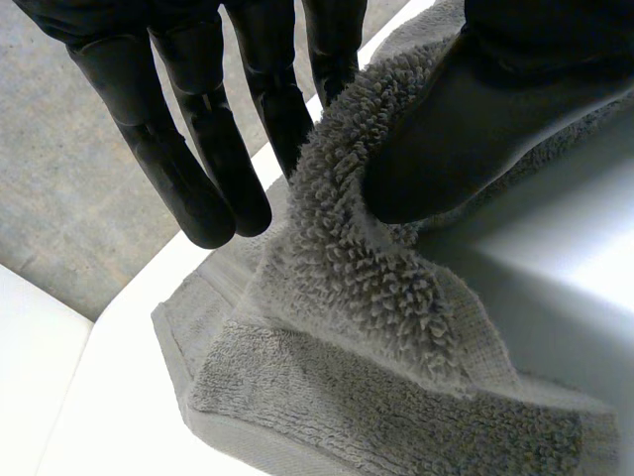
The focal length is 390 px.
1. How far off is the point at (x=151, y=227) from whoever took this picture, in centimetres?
67.2 centimetres.
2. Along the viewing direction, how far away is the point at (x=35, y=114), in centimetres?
57.3 centimetres.
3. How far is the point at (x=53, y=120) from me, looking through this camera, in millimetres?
583 millimetres.
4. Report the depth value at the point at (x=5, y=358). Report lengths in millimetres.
462 millimetres.
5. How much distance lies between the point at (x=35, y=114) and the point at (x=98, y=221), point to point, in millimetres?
179 millimetres.
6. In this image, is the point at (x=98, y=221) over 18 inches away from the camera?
Yes.
